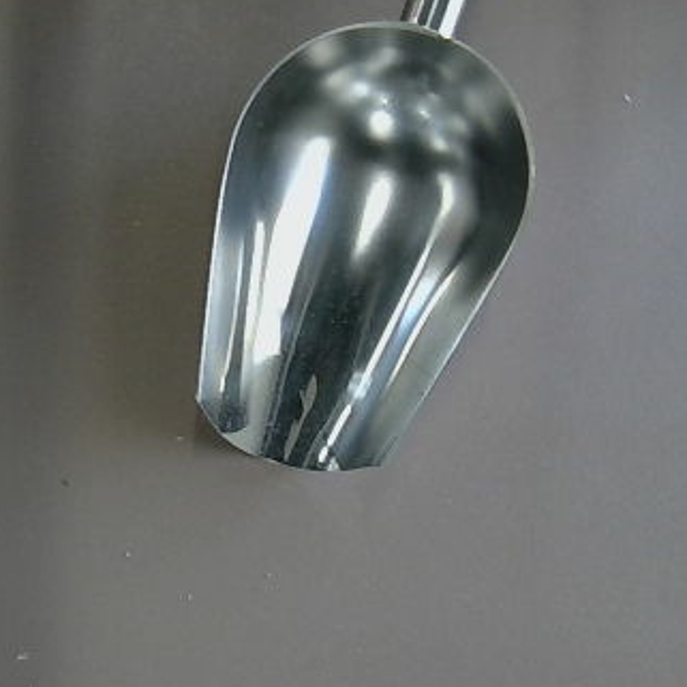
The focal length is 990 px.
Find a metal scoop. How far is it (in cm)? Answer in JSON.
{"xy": [379, 174], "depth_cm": 32.4}
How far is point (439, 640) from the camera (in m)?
0.352
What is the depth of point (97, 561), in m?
0.346
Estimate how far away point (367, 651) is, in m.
0.351
